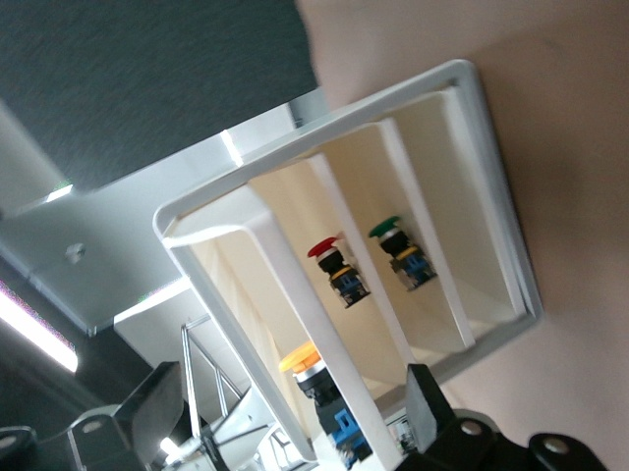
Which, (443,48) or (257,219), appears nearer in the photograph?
(257,219)

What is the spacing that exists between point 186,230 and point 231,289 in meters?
0.139

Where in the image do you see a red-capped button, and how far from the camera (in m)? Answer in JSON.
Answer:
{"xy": [328, 255], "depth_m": 0.422}

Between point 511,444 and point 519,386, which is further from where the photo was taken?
point 519,386

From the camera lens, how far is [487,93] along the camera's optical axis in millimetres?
324

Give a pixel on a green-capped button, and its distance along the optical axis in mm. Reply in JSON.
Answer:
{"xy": [392, 234], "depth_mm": 398}

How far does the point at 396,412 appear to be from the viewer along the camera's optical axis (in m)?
0.384

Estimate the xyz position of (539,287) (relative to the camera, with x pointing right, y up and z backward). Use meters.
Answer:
(0.225, -0.048, -0.384)

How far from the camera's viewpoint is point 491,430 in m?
0.103

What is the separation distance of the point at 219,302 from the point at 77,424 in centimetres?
20.9

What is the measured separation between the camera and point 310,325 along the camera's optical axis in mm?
214

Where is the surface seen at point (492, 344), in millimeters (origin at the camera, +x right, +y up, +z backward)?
(184, -111, -398)

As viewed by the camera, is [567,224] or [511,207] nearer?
[567,224]

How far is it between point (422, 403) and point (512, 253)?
0.300 metres

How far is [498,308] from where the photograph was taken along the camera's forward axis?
1.375 ft

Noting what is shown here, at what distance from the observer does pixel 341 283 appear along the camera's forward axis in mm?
411

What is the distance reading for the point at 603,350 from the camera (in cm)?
34.0

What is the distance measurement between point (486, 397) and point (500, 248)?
1.416 feet

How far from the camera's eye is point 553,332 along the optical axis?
39.6cm
